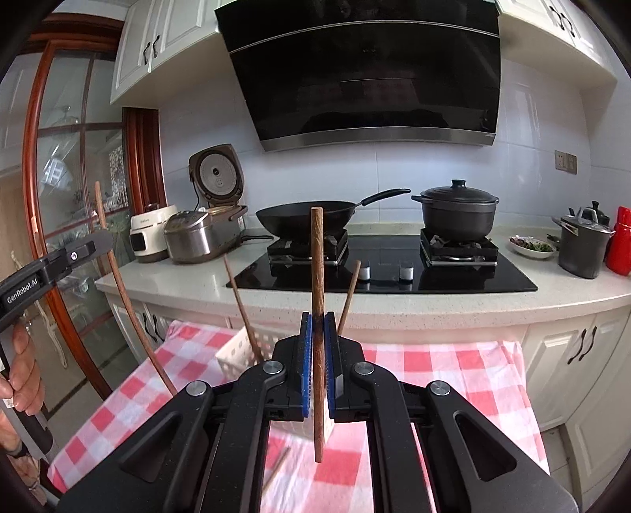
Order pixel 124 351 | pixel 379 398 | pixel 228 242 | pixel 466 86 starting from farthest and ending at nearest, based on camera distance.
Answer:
1. pixel 124 351
2. pixel 228 242
3. pixel 466 86
4. pixel 379 398

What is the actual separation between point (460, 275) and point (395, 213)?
48.0 cm

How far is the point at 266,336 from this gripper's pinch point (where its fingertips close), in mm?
237

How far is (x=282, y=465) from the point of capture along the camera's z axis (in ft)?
0.817

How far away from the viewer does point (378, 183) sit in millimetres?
925

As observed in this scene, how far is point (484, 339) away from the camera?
16.49 inches

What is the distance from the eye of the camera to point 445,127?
678 mm

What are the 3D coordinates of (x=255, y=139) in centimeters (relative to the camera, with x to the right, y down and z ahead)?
(-27.8, -54.4, 97.5)

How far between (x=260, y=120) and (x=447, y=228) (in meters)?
0.737

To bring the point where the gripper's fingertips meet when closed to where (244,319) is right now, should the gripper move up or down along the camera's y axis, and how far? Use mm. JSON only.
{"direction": "down", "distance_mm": 49}

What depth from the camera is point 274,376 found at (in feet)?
0.247

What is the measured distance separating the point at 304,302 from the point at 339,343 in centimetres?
41.7

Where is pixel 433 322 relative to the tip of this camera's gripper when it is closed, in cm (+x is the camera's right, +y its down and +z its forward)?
(22.1, 8.1, 28.9)

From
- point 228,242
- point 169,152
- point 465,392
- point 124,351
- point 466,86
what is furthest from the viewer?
point 124,351

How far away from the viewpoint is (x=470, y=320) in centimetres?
39.8

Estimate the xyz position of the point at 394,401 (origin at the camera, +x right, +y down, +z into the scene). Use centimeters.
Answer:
(2.4, 4.3, 6.3)

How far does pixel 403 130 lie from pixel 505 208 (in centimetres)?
57.0

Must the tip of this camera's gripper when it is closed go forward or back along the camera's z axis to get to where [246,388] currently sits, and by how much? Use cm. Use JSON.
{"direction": "back", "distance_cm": 6.1}

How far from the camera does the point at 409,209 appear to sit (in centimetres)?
93.3

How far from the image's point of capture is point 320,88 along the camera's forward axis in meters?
0.662

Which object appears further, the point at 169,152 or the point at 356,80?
the point at 169,152

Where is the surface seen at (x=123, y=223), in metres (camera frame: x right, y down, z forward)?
(-1.246, -0.237, 1.186)

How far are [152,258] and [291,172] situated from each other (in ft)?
2.377

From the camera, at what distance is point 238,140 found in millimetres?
993

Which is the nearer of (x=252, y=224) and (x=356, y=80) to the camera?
(x=356, y=80)

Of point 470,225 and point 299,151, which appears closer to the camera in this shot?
point 470,225

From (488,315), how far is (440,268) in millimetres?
223
